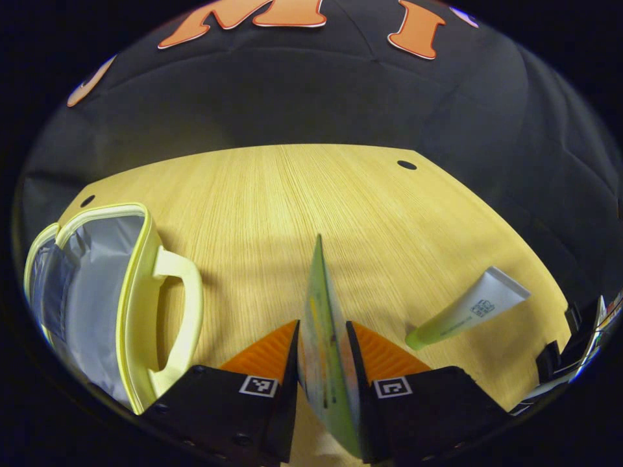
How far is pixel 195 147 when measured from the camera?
44.9 cm

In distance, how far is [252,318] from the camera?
17.9 centimetres

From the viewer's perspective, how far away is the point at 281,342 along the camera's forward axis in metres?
0.107

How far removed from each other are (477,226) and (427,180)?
0.641 feet

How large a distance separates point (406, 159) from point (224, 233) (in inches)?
22.14

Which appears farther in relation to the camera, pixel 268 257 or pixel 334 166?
pixel 334 166

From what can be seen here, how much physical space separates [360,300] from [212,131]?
1.743ft

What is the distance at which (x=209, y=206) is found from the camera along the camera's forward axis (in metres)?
0.310

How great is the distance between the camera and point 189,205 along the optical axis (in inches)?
12.14

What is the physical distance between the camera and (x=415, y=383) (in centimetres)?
5.3

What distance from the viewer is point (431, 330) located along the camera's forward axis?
5.15 inches

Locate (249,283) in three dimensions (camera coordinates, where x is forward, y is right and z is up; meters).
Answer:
(0.210, -0.067, -0.060)

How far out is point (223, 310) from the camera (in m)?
0.182

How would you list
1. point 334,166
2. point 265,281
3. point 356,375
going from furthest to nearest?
1. point 334,166
2. point 265,281
3. point 356,375

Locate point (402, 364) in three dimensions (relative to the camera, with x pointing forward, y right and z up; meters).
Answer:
(0.074, 0.042, -0.072)

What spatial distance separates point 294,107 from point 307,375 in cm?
55.8

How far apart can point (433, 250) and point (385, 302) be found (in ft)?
0.424

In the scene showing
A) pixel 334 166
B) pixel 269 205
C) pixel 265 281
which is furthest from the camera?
pixel 334 166

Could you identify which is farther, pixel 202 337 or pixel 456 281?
pixel 456 281

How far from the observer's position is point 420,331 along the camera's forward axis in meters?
0.147

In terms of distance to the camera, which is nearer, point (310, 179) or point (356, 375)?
point (356, 375)

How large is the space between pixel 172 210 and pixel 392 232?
0.360 metres

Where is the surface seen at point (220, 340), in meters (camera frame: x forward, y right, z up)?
(0.156, -0.086, -0.112)
